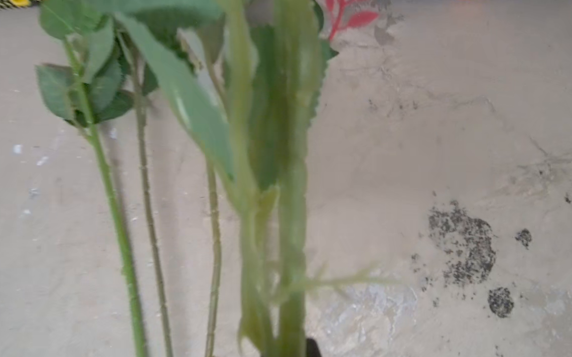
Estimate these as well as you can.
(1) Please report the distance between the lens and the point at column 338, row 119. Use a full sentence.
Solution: The point at column 338, row 119 sits 10.6 in from the camera.
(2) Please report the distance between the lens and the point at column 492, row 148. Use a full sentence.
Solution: The point at column 492, row 148 sits 10.5 in from the camera.
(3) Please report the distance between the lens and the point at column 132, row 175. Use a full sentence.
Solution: The point at column 132, row 175 sits 10.1 in from the camera.
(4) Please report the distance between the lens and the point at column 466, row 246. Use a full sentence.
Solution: The point at column 466, row 246 sits 9.8 in from the camera.
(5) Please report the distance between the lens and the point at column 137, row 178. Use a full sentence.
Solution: The point at column 137, row 178 sits 10.1 in from the camera.
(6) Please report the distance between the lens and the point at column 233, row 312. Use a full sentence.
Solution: The point at column 233, row 312 sits 9.3 in from the camera.
